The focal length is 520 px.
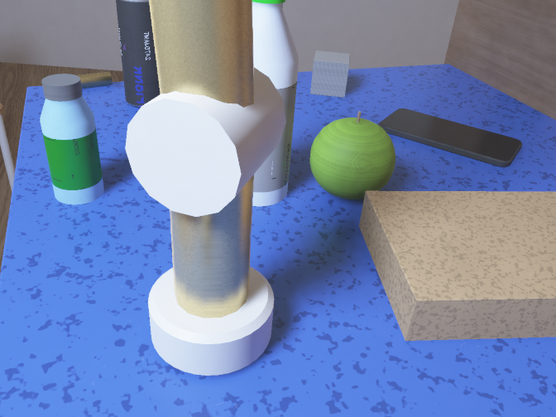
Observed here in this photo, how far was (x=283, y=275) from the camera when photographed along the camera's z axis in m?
0.40

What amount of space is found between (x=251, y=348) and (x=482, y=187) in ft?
1.10

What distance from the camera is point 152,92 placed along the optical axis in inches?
25.34

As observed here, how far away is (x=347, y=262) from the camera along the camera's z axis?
1.374 ft

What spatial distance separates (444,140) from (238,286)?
0.40 m

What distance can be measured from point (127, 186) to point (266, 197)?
0.444 ft

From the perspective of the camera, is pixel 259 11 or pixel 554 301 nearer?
pixel 554 301

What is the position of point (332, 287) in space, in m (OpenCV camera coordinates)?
(0.041, 0.060, 0.392)

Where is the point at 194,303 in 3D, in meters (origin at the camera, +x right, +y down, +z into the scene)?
(-0.049, 0.056, 0.304)

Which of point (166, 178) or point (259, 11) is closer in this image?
point (166, 178)

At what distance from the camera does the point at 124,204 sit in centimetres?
46.8

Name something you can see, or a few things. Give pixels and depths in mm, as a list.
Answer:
- block [329,74]: 718 mm
- bottle [70,141]: 430 mm
- phone [452,136]: 622 mm
- box [505,262]: 370 mm

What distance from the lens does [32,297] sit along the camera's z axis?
362mm

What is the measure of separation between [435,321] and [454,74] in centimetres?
61.7

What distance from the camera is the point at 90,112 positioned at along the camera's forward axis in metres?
0.44

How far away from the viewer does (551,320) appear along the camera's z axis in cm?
35.4

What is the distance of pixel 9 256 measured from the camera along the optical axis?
1.303 feet
